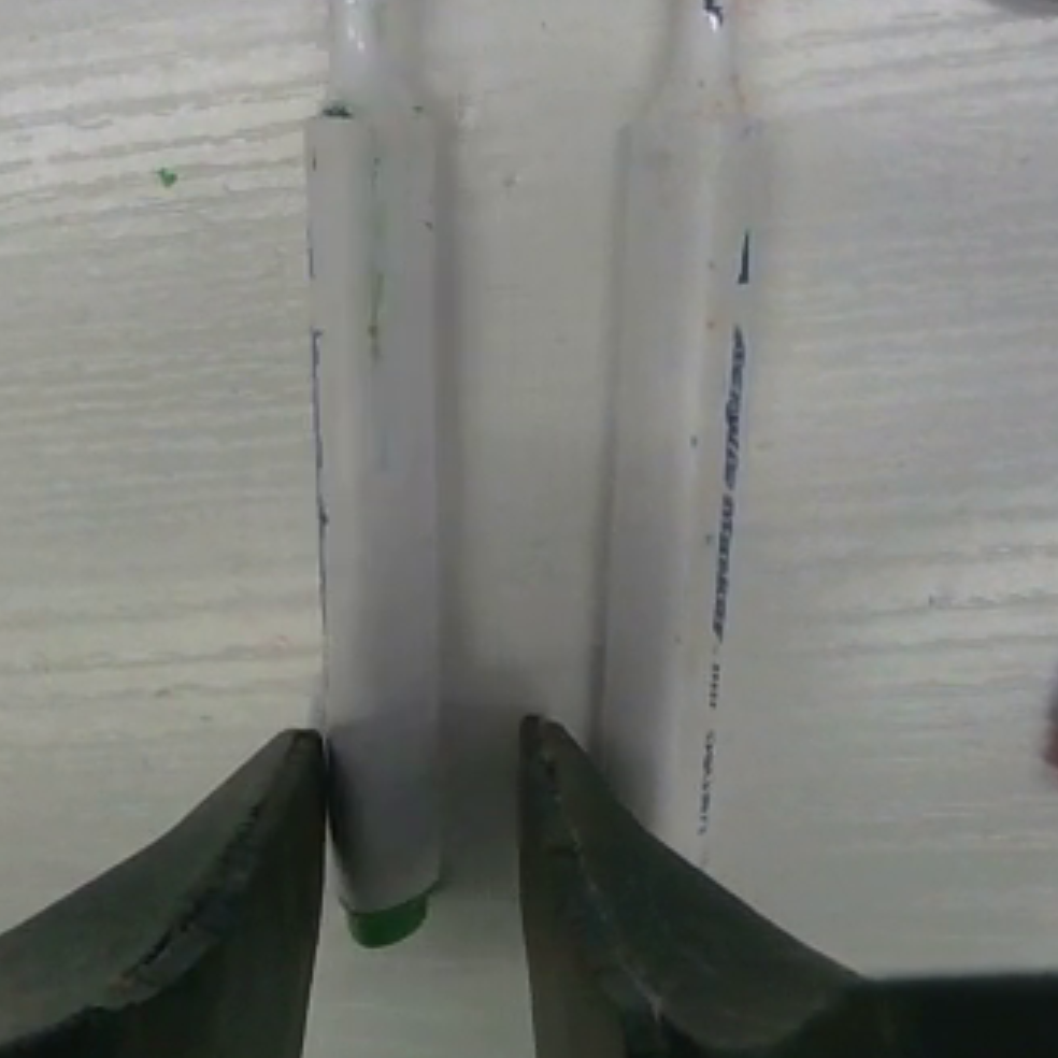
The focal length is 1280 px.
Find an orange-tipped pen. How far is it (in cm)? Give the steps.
Position in the image: (685, 359)
Edge pixels: (611, 361), (746, 370)
Apparent size = √((746 - 611)² + (370 - 361)²) = 135 px
Actual size ≈ 1.4 cm
Depth = focal length × actual size / apparent size = 1280 × 1.4 / 135 = 13.3 cm
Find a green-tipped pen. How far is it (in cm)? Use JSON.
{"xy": [379, 456], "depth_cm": 13.2}
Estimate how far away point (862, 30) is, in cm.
12.1
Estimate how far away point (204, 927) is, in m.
0.09
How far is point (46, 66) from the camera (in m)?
0.13
